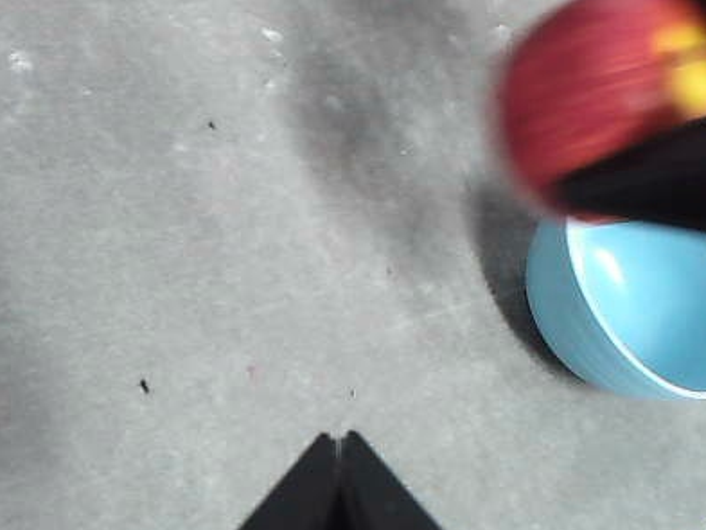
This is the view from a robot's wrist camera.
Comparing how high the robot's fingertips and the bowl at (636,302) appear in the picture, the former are lower.
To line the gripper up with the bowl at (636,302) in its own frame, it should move 16 centimeters right and 11 centimeters down.
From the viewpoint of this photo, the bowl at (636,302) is 45 centimeters away.
